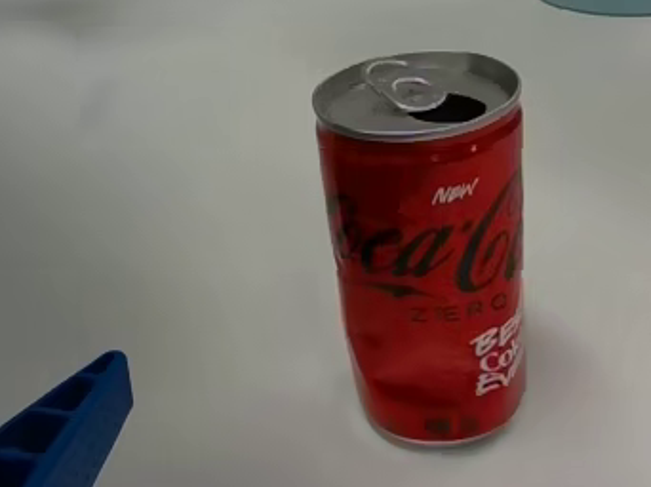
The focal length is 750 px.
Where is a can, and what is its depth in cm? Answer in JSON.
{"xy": [425, 253], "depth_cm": 18.0}
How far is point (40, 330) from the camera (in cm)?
27.6
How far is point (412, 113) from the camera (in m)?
0.180
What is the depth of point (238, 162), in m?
0.383
